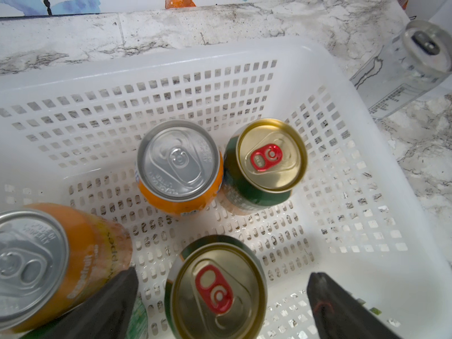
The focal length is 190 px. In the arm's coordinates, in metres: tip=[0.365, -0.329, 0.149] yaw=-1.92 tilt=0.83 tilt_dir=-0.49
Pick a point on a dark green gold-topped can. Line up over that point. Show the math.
Dark green gold-topped can: pixel (217, 290)
Where the gripper would land: (217, 275)
Error right in the image: about 0.001 m
Error up in the image: about -0.007 m
Image right, in the arm's axes = (cos(yaw), sin(yaw)) = (cos(-1.92), sin(-1.92)) = (-0.342, -0.940)
Image up, in the arm's axes = (-sin(yaw), cos(yaw)) = (0.940, -0.342)
Move = error right * image right + error up * image up = 0.001 * (-0.342, -0.940) + (-0.007) * (0.940, -0.342) = (-0.007, 0.001) m
Goal = tip + move = (0.365, -0.329) + (-0.007, 0.001) = (0.358, -0.328) m
Distance to move = sqrt((-0.007)^2 + 0.001^2) = 0.007 m
Lined up before moving (within 0.02 m)? 0.007 < 0.02, so yes
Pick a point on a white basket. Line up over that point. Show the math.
White basket: pixel (36, 85)
Where the gripper would land: (217, 275)
Error right in the image: about -0.137 m
Error up in the image: about 0.122 m
Image right, in the arm's axes = (cos(yaw), sin(yaw)) = (cos(-1.92), sin(-1.92)) = (-0.342, -0.940)
Image up, in the arm's axes = (-sin(yaw), cos(yaw)) = (0.940, -0.342)
Move = error right * image right + error up * image up = -0.137 * (-0.342, -0.940) + 0.122 * (0.940, -0.342) = (0.162, 0.087) m
Goal = tip + move = (0.365, -0.329) + (0.162, 0.087) = (0.527, -0.242) m
Distance to move = sqrt(0.162^2 + 0.087^2) = 0.184 m
Lined up before moving (within 0.02 m)? 0.184 >= 0.02, so no
